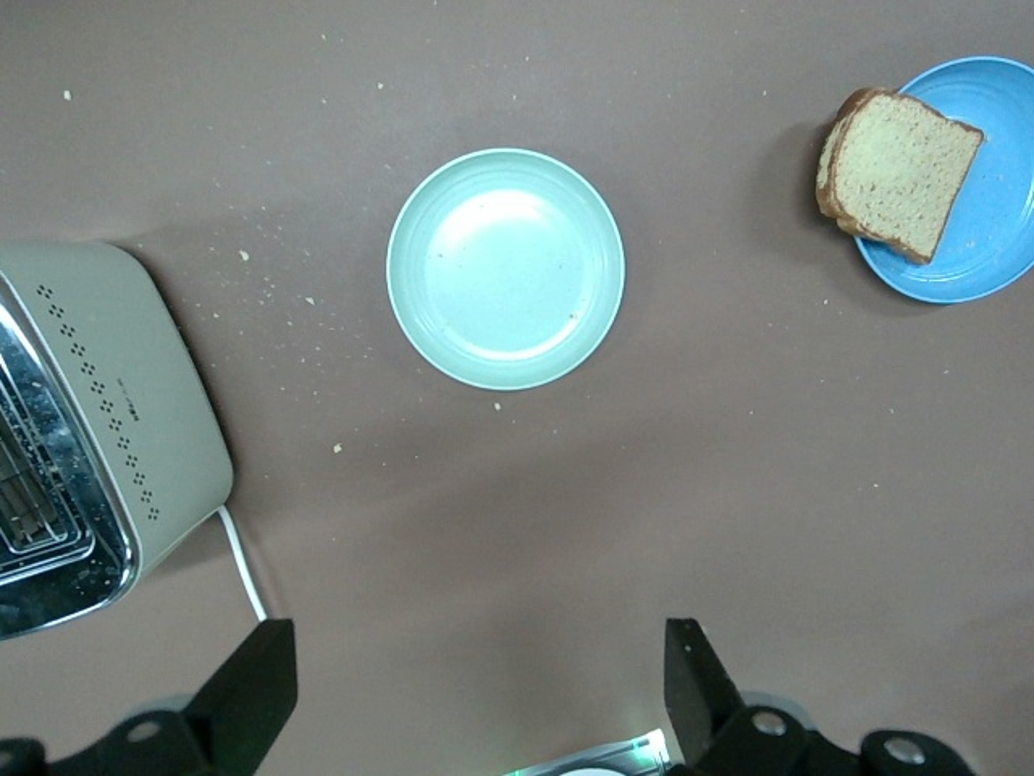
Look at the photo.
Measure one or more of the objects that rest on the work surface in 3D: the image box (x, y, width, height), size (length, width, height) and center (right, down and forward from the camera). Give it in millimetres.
- blue plate: [386, 149, 239, 241], [193, 193, 18], [-9, -98, 535] mm

